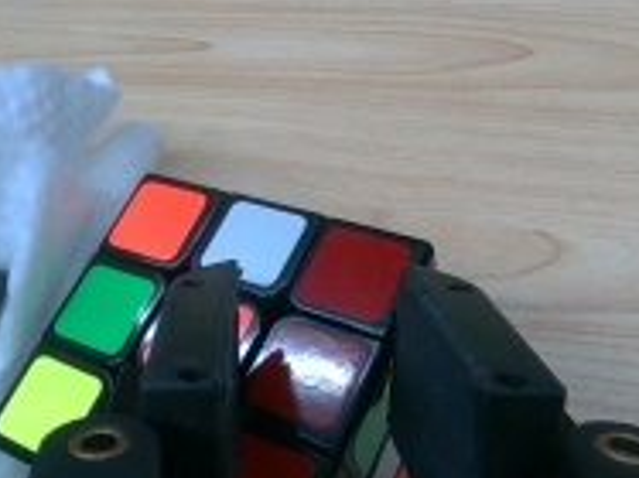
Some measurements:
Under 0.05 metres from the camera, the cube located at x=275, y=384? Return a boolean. False
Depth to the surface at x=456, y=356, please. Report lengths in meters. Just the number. 0.078
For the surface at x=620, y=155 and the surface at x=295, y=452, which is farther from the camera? surface at x=620, y=155
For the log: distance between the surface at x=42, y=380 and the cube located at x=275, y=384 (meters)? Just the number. 0.031
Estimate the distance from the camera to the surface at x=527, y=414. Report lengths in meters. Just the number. 0.072
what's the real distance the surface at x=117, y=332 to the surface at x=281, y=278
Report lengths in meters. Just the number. 0.024
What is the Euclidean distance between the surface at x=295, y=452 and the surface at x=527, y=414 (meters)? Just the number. 0.031
